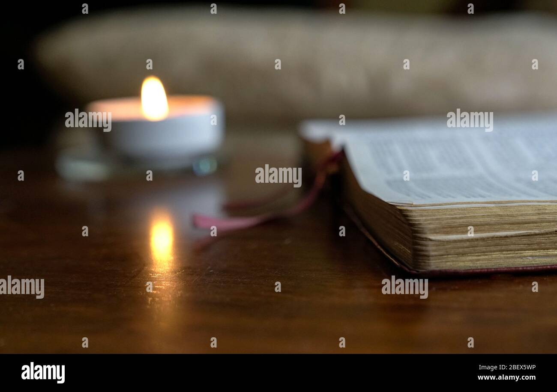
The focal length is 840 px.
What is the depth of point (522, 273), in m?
0.233
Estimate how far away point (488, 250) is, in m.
0.231
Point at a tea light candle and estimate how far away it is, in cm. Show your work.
Pixel: (163, 124)
Opposite edges: (87, 110), (223, 128)
Apparent size = √((223 − 87)² + (128 − 110)²) = 137 px
Physical size ≈ 6.1 cm
Distance = focal length × physical size / apparent size = 840 × 6.1 / 137 = 37.4 cm
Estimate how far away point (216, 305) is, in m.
0.223
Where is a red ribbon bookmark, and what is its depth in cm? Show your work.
Pixel: (268, 215)
Opposite edges: (196, 227), (341, 157)
Apparent size = √((341 − 196)² + (227 − 157)²) = 161 px
Physical size ≈ 5.6 cm
Distance = focal length × physical size / apparent size = 840 × 5.6 / 161 = 29.2 cm
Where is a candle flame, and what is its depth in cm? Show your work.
Pixel: (154, 99)
Opposite edges: (150, 76), (157, 120)
Apparent size = √((157 − 150)² + (120 − 76)²) = 45 px
Physical size ≈ 2.0 cm
Distance = focal length × physical size / apparent size = 840 × 2.0 / 45 = 37.3 cm
